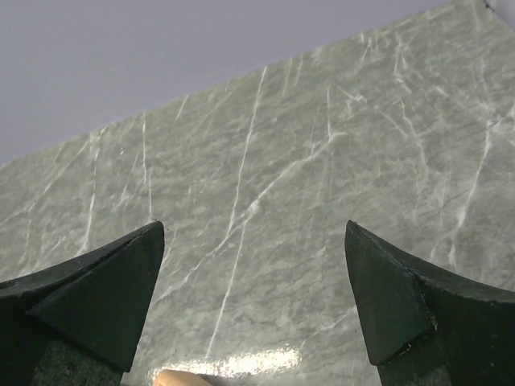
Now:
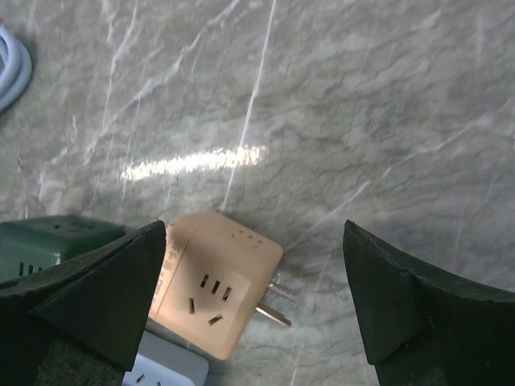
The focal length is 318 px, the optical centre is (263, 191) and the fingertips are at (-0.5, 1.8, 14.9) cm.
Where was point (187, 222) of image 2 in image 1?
[177, 374]
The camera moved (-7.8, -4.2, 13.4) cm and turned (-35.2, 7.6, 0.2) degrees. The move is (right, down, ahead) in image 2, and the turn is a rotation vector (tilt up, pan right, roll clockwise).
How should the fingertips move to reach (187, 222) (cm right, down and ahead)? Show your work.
Same point in image 1: (177, 374)
Lens distortion: small
With the camera's turn undone = (177, 374) rotated by (35.2, -7.6, -0.2) degrees = (144, 164)
Disparity in y = 164 - 222 = -58 px
Pixels from centre = 164 - 191 = -27 px
Depth = (focal length * move down - pixels from centre * move ahead) / disparity = (318 * (-4.2) - (-27) * 13.4) / (-58) = (-1335.6 - (-361.8)) / (-58) = -973.8 / (-58) = 16.8 cm
Right of the camera = (x - centre x) * depth / focal length = (187 - 263) * 16.8 / 318 = -4.0 cm
Down from the camera = (y - centre y) * depth / focal length = (222 - 191) * 16.8 / 318 = 1.6 cm
From the fingertips = (right, down, depth) - fingertips = (-4.0, 1.6, 16.8) - (-0.5, 1.8, 14.9) = (-3.5, -0.2, 1.9) cm
Between the fingers? maybe
